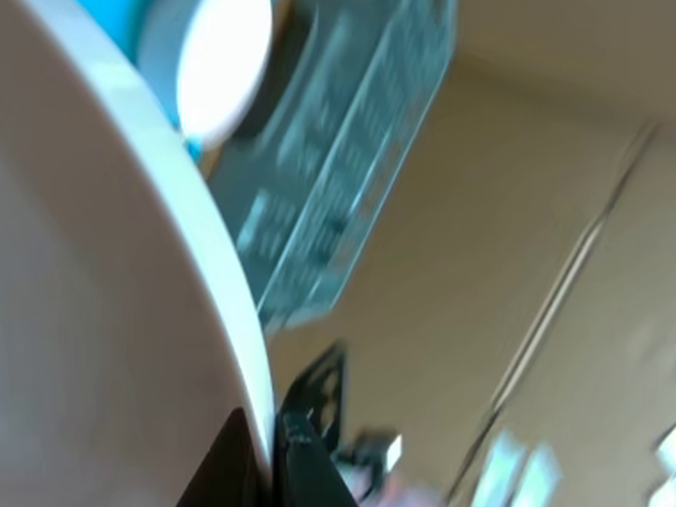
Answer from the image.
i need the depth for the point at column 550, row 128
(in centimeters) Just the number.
108.7
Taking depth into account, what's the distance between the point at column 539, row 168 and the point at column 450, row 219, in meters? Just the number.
0.181
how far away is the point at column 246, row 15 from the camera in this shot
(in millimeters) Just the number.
387
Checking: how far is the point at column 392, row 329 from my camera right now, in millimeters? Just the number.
1136
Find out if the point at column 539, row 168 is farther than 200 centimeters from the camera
Nope.
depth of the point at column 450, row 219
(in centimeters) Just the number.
111.8
